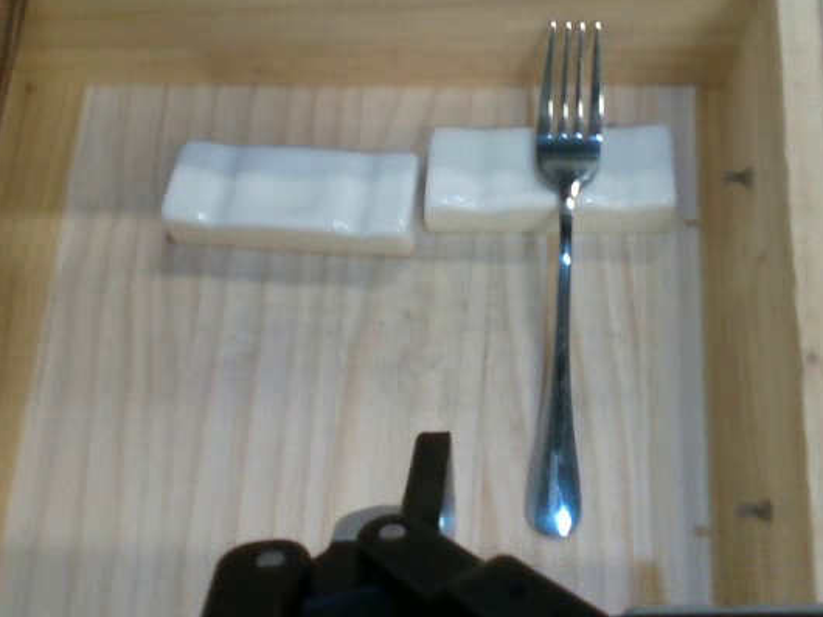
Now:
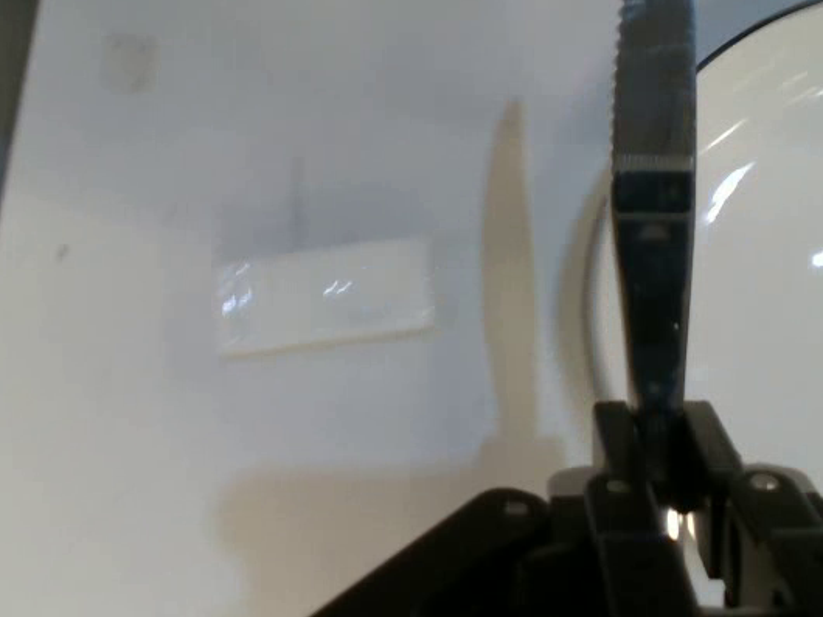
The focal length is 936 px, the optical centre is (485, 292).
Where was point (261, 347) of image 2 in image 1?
out of view
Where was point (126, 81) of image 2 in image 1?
out of view
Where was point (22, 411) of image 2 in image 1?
out of view
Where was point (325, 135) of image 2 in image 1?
out of view
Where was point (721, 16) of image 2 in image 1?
out of view
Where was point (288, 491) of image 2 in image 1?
out of view
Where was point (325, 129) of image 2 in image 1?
out of view
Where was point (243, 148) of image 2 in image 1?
out of view
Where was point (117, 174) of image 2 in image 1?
out of view
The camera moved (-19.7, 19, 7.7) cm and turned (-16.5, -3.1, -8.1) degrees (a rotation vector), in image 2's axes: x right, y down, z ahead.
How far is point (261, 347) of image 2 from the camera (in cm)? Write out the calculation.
In image 1: out of view, so can't triangulate
Depth ≈ 31.9 cm
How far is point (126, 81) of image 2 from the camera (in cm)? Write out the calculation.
In image 1: out of view, so can't triangulate
Depth ≈ 33.6 cm
